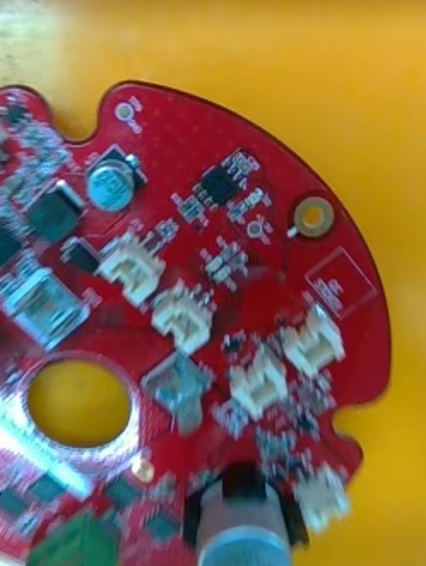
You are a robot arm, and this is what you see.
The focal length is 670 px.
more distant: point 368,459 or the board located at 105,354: point 368,459
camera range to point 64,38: 10.6 centimetres
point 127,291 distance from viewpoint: 10.4 centimetres
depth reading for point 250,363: 11.1 centimetres
